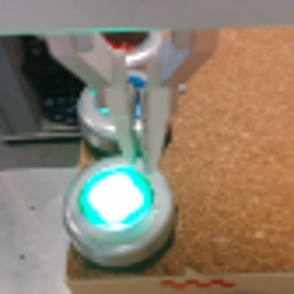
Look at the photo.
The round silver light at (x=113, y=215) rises 37 mm from the table.
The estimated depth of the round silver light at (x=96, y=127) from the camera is 256 mm.
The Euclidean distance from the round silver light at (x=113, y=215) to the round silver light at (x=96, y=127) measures 69 mm.
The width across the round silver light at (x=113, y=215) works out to 65 mm.
